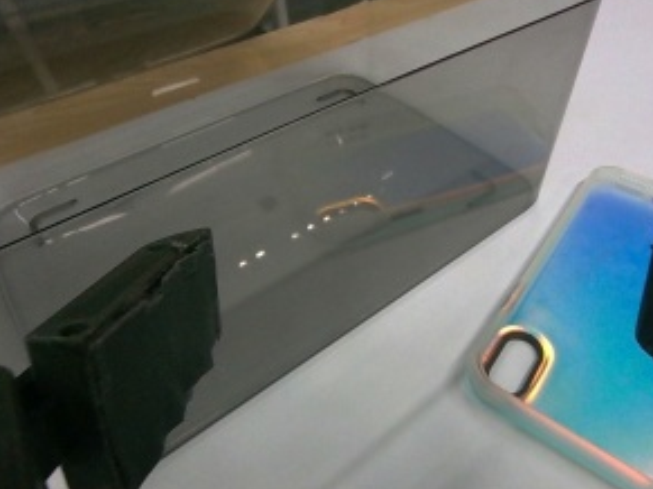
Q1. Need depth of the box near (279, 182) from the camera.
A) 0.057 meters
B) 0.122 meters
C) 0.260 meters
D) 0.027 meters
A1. B

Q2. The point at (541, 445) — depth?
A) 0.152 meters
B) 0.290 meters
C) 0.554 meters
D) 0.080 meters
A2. A

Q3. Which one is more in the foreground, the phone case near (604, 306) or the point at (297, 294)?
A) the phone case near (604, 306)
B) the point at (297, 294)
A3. B

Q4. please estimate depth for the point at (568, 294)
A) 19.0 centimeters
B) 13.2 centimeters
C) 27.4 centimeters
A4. A

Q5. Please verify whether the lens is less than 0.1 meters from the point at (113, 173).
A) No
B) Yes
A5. A

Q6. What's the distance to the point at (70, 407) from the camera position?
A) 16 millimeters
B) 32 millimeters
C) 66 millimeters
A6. C

